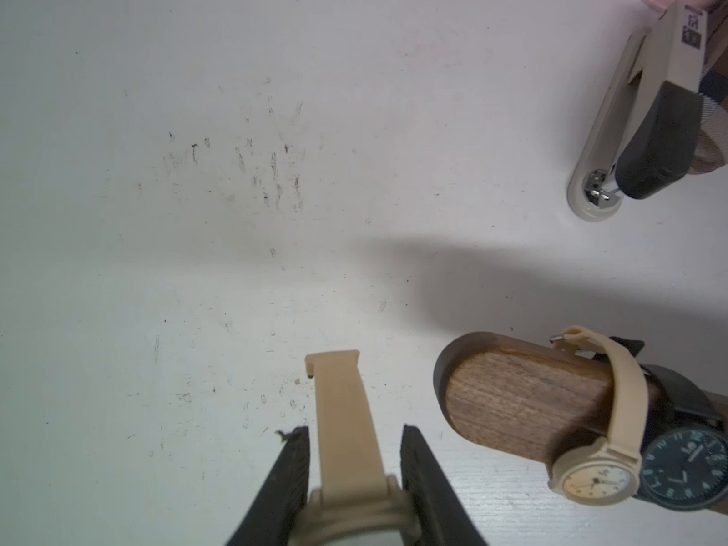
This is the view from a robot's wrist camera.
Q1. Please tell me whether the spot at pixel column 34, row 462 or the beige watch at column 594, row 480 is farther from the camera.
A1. The spot at pixel column 34, row 462.

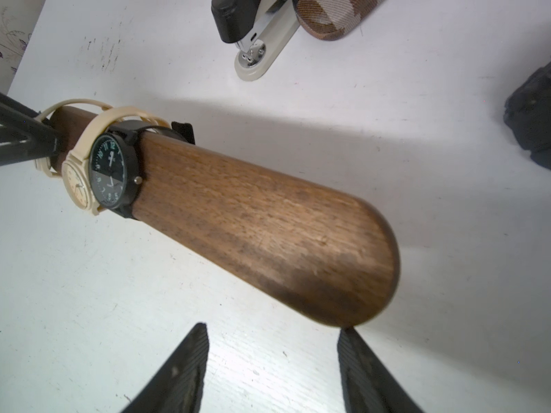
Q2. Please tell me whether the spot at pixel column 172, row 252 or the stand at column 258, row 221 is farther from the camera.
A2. The spot at pixel column 172, row 252.

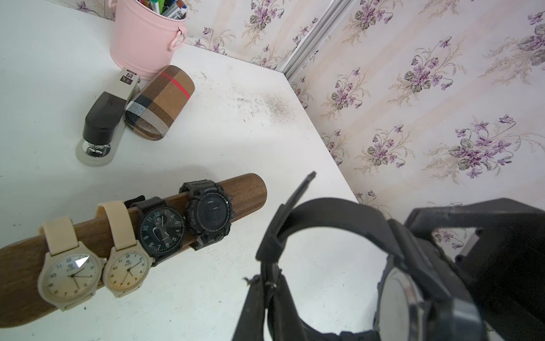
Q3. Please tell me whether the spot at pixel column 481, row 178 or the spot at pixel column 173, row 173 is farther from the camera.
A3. The spot at pixel column 481, row 178.

